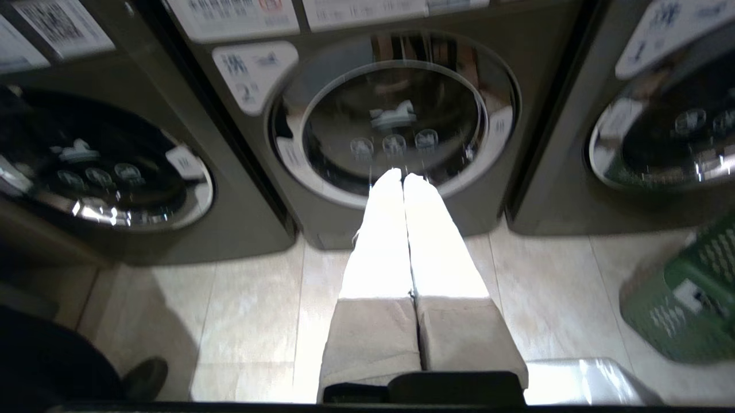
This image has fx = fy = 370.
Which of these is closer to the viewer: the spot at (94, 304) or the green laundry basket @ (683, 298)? The green laundry basket @ (683, 298).
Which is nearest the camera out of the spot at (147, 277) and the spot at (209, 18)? The spot at (209, 18).
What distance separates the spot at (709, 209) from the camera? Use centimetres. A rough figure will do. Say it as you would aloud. One hundred eleven centimetres.
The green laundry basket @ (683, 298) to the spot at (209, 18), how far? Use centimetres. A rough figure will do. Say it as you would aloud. One hundred twenty-two centimetres.
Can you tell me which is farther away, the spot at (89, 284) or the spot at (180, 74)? The spot at (89, 284).
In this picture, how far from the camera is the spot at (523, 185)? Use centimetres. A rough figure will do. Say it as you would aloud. One hundred nine centimetres.
